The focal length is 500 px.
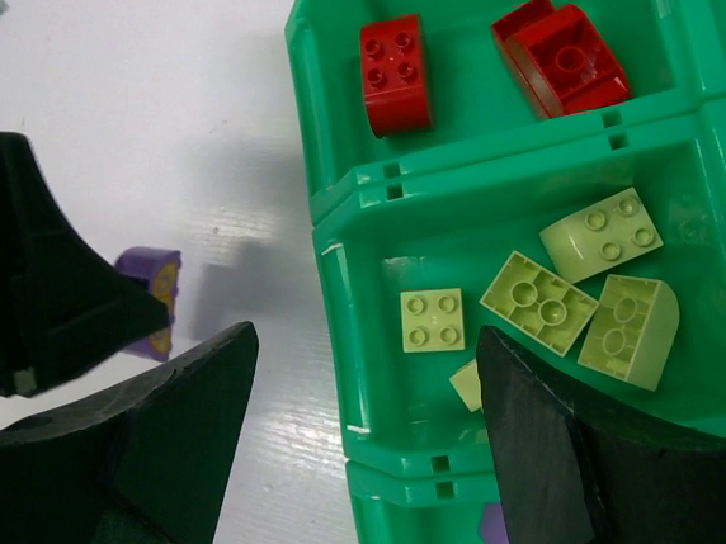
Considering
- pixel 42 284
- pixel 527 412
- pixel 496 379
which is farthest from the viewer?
pixel 42 284

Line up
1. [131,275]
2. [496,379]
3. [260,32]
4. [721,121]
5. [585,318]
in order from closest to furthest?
[496,379] < [721,121] < [585,318] < [131,275] < [260,32]

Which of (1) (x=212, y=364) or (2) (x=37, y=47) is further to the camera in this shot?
(2) (x=37, y=47)

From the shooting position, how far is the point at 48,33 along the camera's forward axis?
0.377 metres

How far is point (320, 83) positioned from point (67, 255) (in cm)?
14.5

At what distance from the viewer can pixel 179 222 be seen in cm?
32.8

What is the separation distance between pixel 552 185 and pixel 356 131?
0.120 metres

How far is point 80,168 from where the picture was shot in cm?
35.5

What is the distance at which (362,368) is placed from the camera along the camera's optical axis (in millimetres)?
237

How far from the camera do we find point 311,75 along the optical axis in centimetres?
26.4

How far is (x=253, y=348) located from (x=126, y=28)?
12.37 inches

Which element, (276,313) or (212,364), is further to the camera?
(276,313)

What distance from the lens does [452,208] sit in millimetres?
223

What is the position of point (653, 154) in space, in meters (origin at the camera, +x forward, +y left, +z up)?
(0.186, -0.111, 0.045)

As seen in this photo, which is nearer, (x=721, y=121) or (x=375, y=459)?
(x=721, y=121)

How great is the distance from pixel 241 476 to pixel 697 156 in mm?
281

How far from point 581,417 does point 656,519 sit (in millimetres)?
24

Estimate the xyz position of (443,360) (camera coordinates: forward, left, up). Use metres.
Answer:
(0.268, -0.044, -0.048)

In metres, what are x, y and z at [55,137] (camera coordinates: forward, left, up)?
(0.365, 0.221, 0.097)

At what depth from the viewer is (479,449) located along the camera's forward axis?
0.188 metres

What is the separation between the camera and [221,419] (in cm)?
12.0

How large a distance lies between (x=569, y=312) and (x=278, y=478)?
0.187 m

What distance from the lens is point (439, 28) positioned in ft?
0.925
